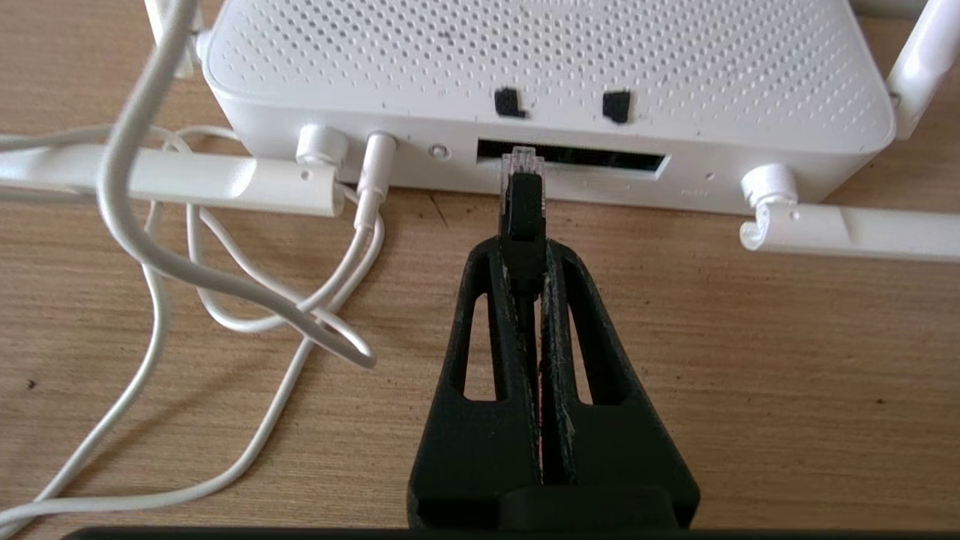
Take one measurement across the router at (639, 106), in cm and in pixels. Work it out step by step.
True size ~ 20.1 cm
Opposite edges: (221, 106), (892, 106)
Size in pixels = 892 - 221 = 671 px
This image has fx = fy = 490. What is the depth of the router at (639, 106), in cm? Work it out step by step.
Depth = focal length * true size / size in pixels = 490 * 20.1 / 671 = 14.7 cm
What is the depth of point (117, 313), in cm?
14.3
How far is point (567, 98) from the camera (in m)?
0.141
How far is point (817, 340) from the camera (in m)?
0.150
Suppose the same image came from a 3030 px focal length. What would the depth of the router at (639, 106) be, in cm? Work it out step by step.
Depth = focal length * true size / size in pixels = 3030 * 20.1 / 671 = 90.8 cm
